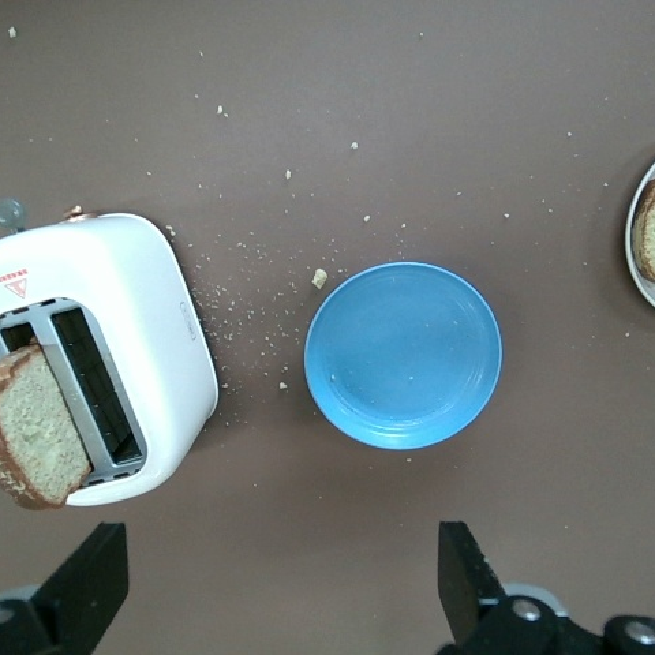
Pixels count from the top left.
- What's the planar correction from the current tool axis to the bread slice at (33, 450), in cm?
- Left 18.5 cm, down 3.5 cm.
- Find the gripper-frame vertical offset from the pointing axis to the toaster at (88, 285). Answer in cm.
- Up 7.7 cm.
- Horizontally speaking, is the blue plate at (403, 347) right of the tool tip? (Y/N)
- Y.
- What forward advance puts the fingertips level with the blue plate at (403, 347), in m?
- About 0.385 m.
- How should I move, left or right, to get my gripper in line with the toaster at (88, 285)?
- Left.
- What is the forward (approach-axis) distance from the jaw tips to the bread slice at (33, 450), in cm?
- About 19.2 cm.
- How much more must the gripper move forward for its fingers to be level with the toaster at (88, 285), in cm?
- About 22.1 cm.
